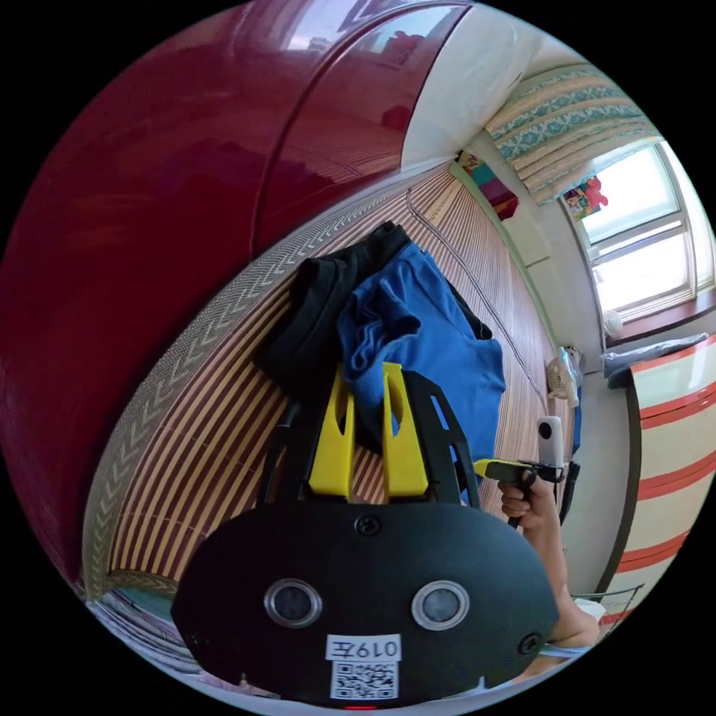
40cm — is pixel x=244, y=458 closer than that to the camera?
Answer: Yes.
Pixel x=536, y=280 or pixel x=477, y=452, which one's closer?
Answer: pixel x=477, y=452
Does pixel x=495, y=365 or pixel x=383, y=554 sit farther from the camera?
Answer: pixel x=495, y=365
